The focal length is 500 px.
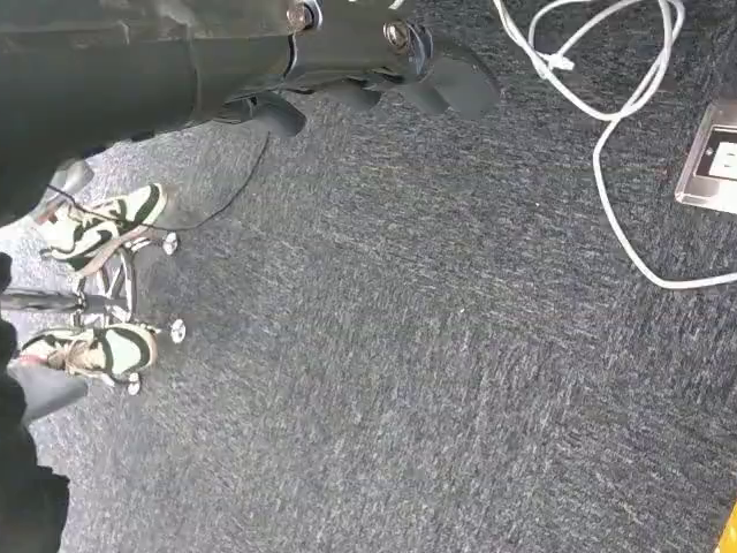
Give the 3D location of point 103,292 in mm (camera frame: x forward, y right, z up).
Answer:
(1046, -559, -33)

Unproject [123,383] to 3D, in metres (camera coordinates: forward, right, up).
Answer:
(1.044, -0.515, -0.225)

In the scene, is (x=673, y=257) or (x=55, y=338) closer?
(x=673, y=257)

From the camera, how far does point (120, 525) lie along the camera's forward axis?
38.53 inches

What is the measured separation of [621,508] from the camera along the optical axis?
45.6 centimetres

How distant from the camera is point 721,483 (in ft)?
1.346

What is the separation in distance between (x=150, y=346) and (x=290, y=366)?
0.968 ft

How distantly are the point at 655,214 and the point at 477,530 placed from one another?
38.6cm

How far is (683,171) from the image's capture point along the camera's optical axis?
18.36 inches

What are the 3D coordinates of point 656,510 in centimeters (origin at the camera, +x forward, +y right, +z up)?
(43.8, 26.2, -21.3)

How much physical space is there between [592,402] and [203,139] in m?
0.865

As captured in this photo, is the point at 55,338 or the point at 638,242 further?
the point at 55,338

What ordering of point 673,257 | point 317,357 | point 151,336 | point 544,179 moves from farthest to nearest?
point 151,336 > point 317,357 > point 544,179 > point 673,257

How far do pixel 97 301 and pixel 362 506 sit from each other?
27.67 inches

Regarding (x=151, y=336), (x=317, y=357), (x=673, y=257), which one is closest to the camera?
(x=673, y=257)

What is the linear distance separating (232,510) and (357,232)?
1.630ft

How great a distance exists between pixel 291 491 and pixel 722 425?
0.555m

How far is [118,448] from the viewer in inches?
40.24

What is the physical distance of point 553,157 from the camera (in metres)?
0.555

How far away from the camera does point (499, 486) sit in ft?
1.757

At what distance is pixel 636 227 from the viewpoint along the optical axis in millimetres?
485

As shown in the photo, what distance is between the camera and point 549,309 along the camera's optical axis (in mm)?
529

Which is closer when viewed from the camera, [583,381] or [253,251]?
[583,381]
